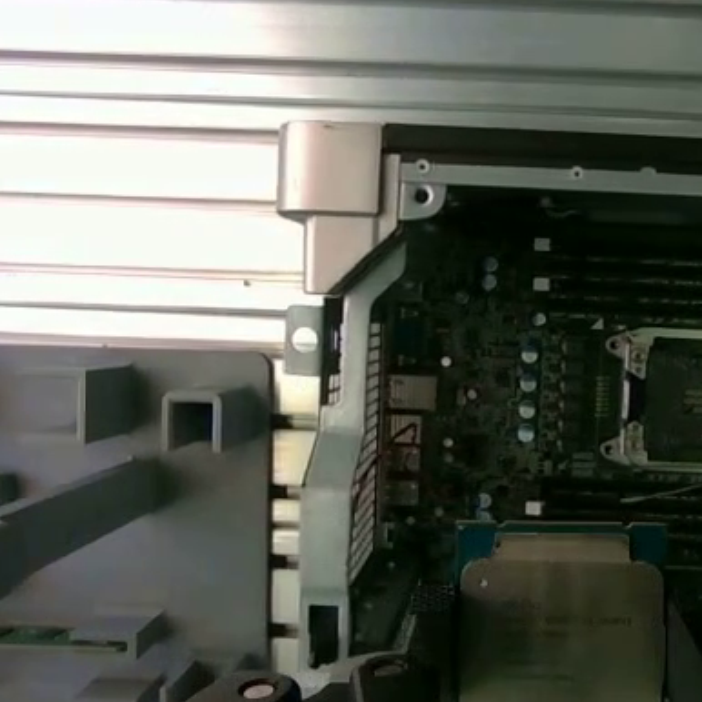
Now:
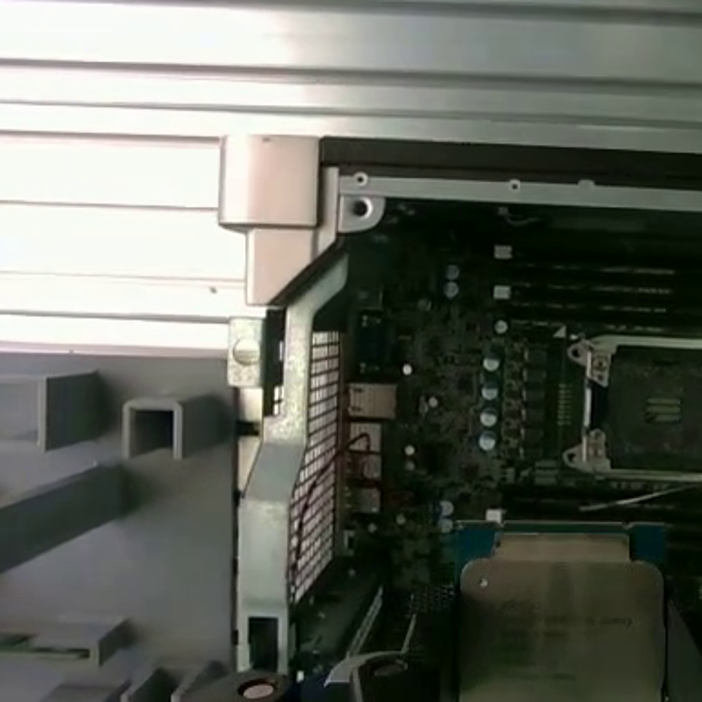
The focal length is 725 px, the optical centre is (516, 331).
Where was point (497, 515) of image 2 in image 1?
[537, 507]
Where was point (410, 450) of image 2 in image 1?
[448, 442]
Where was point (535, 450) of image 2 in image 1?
[573, 442]
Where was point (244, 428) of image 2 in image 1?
[279, 421]
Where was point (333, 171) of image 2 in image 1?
[395, 158]
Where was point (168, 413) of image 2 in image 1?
[207, 406]
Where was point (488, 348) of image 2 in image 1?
[525, 340]
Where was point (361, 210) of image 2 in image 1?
[422, 197]
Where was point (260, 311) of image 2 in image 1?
[318, 300]
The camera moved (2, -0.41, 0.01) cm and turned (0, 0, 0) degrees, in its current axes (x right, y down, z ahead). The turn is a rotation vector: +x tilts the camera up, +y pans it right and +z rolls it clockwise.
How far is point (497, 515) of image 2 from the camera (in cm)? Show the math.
In image 1: (537, 507)
Lens distortion: small
With the camera's turn undone = (537, 507) rotated by (0, 0, 0) degrees = (537, 507)
Shift in x = 537 - 497 = 40 px
Pixels from centre = 537 - 516 = 21 px
Depth = (focal length * move right - pixels from centre * move ahead) / shift = (725 * 2 - 21 * 0.01) / 40 = (1450 - 0.21) / 40 = 1449.79 / 40 = 36.2 cm
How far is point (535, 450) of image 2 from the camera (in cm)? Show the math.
In image 1: (573, 442)
Lens distortion: small
With the camera's turn undone = (573, 442) rotated by (0, 0, 0) degrees = (573, 442)
Shift in x = 573 - 535 = 38 px
Pixels from centre = 573 - 516 = 57 px
Depth = (focal length * move right - pixels from centre * move ahead) / shift = (725 * 2 - 57 * 0.01) / 38 = (1450 - 0.57) / 38 = 1449.43 / 38 = 38.1 cm
